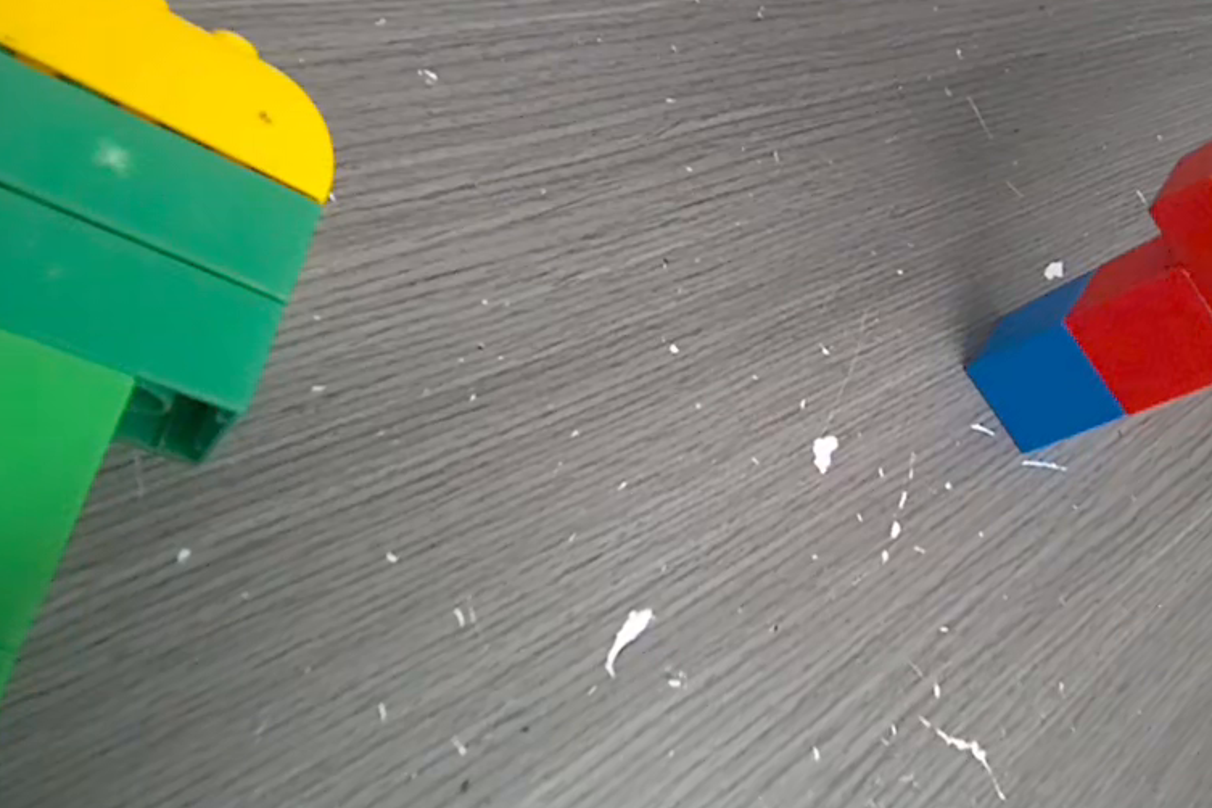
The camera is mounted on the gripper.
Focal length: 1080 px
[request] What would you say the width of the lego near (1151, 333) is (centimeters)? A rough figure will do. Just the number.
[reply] 4
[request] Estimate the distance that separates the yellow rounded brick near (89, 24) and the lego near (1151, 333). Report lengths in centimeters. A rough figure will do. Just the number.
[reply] 25
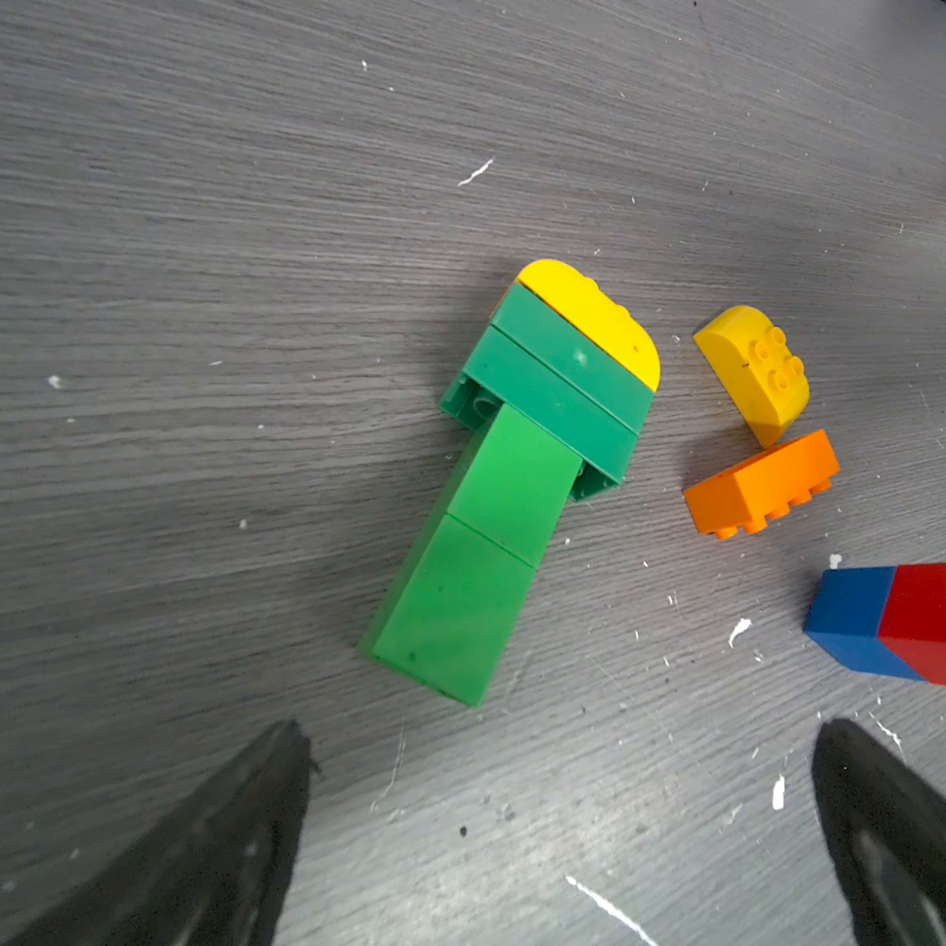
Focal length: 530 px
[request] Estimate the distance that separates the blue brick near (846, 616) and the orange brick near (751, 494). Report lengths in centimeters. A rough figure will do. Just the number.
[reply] 7
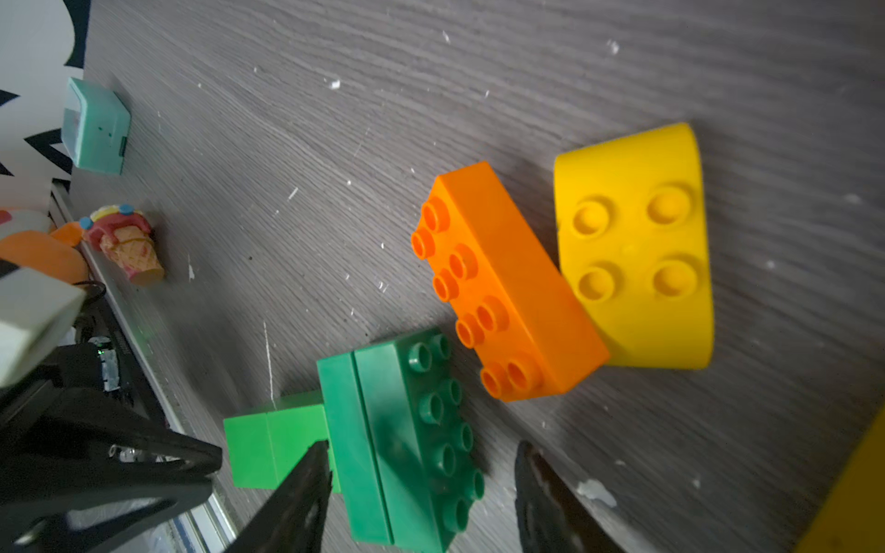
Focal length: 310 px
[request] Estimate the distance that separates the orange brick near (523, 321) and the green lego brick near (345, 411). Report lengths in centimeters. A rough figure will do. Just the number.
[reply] 7
